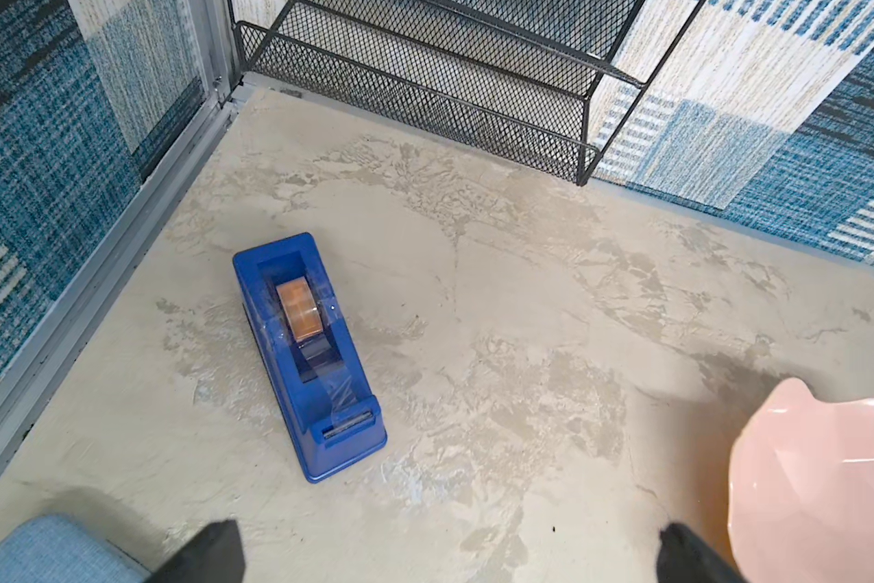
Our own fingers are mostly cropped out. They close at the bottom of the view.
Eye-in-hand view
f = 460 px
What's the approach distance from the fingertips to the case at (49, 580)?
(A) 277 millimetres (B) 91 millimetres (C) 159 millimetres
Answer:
(B) 91 millimetres
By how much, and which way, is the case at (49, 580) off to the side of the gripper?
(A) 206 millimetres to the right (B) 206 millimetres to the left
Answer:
(B) 206 millimetres to the left
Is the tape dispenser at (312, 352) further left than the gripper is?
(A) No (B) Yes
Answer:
(B) Yes
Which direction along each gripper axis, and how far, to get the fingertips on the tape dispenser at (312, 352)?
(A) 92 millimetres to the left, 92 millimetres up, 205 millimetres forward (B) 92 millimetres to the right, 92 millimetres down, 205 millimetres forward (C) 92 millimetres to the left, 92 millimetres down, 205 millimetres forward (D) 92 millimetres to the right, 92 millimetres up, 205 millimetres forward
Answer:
(C) 92 millimetres to the left, 92 millimetres down, 205 millimetres forward
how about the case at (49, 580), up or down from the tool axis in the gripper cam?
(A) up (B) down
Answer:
(B) down
